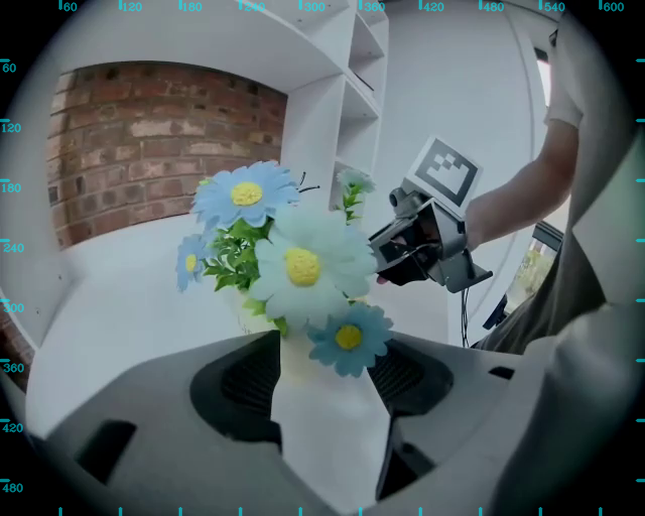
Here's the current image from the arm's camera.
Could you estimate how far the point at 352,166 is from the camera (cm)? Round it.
45

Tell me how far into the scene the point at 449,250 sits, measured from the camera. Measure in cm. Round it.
12

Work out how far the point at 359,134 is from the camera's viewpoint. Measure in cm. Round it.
54

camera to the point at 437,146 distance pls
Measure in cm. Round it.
10

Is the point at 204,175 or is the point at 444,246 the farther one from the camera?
point at 204,175

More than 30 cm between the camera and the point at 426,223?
No

